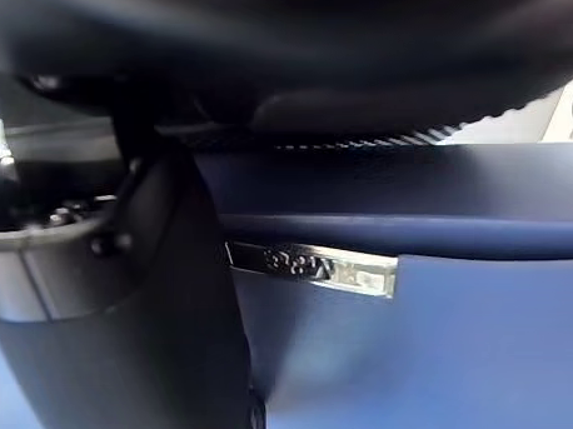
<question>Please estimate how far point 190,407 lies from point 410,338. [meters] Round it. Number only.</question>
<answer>0.04</answer>
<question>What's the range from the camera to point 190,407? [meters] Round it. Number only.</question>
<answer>0.06</answer>
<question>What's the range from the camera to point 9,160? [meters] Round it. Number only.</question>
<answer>0.06</answer>
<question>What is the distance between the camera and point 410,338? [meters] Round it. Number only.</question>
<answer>0.07</answer>
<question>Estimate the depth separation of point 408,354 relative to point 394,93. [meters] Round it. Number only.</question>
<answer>0.02</answer>
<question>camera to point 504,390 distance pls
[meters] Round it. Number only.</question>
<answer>0.08</answer>
